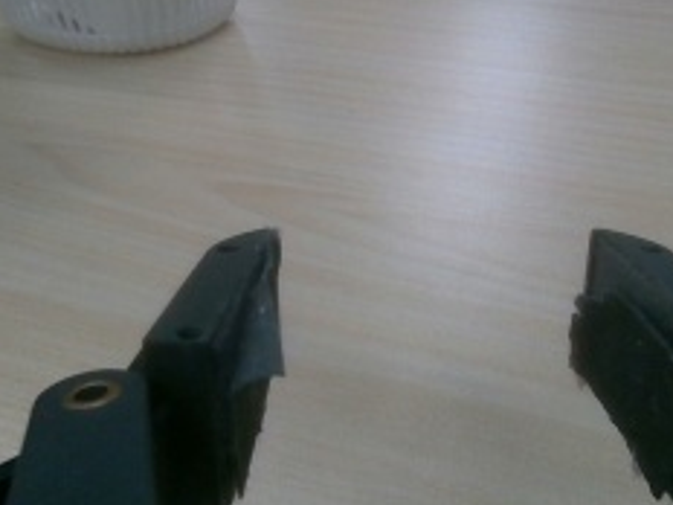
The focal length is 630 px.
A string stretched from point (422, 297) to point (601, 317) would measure 89mm.
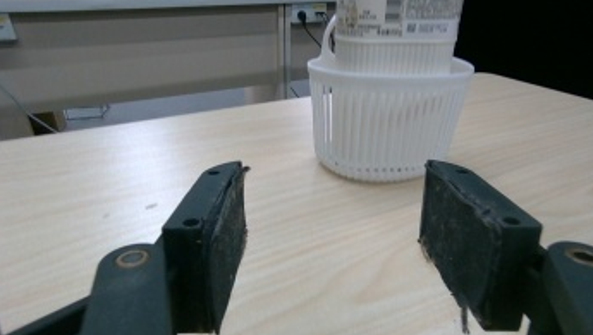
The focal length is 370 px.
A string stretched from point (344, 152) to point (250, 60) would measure 1447mm.
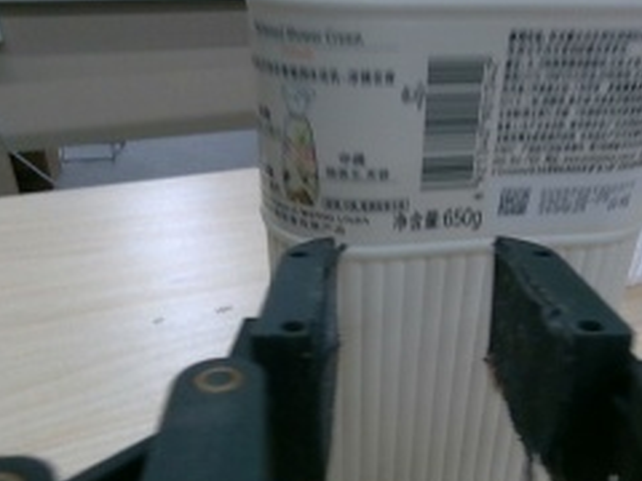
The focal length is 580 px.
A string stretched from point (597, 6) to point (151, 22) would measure 1554mm.
